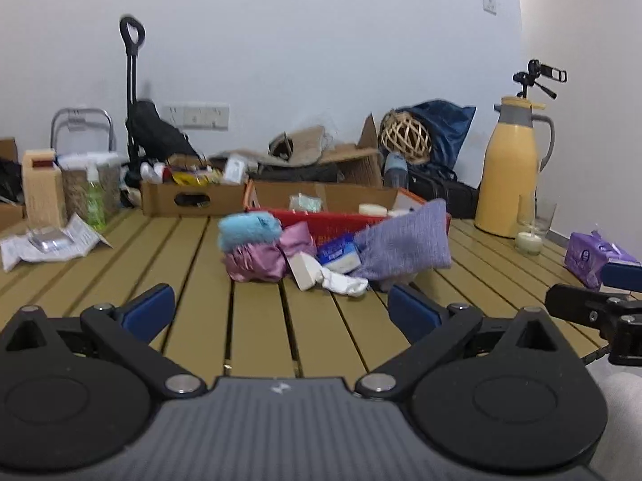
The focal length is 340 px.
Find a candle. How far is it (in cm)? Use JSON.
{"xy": [530, 238], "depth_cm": 52.2}
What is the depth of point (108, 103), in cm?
114.6
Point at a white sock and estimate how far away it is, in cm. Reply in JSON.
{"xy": [340, 284], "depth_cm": 38.9}
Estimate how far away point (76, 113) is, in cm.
113.4
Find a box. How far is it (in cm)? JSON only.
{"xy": [329, 221], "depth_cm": 47.8}
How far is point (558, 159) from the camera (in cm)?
158.0
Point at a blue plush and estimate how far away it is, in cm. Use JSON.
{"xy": [250, 230], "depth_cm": 42.1}
